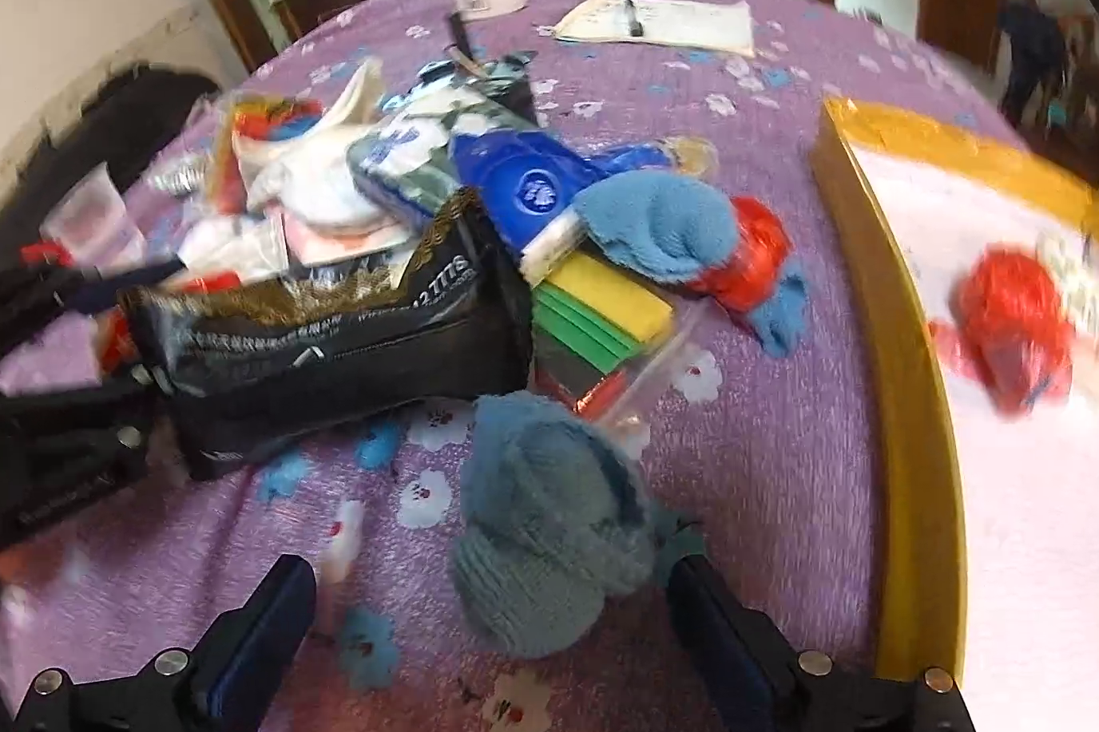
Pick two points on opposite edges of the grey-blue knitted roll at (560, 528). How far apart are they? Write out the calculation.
True span ≈ 3.6 cm
Edge pixels: (463, 518), (651, 539)
Span in the image = √((651 − 463)² + (539 − 518)²) = 189 px
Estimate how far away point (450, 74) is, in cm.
19.1
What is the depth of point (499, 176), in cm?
13.3
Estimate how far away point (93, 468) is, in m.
0.11
